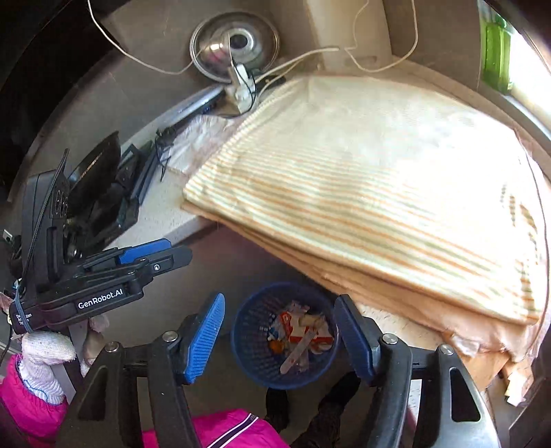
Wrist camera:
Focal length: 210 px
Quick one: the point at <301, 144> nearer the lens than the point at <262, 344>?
Yep.
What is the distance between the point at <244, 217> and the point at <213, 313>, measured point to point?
19.3 centimetres.
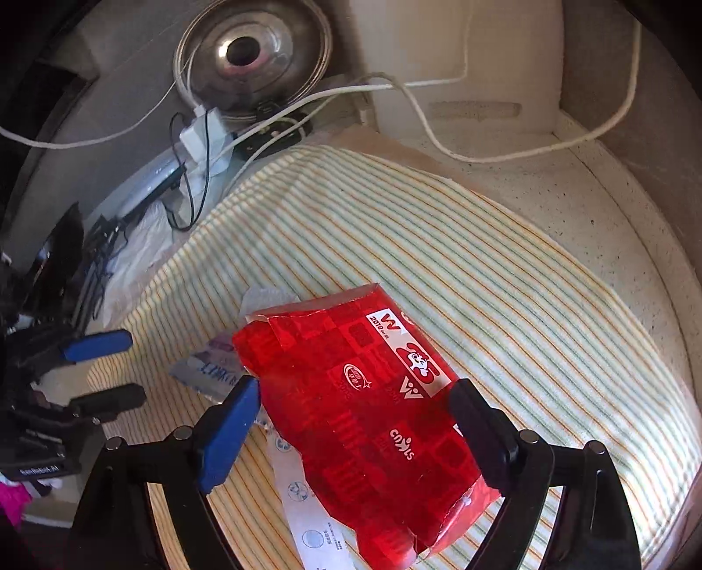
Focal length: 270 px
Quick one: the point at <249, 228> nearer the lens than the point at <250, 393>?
Nope.
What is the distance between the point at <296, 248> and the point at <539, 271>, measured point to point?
19.7 centimetres.
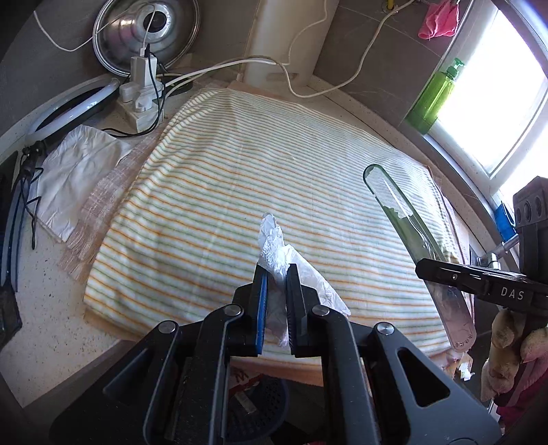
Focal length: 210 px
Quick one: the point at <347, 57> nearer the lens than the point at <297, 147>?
Nope.
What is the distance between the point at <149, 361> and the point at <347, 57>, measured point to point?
72.1 centimetres.
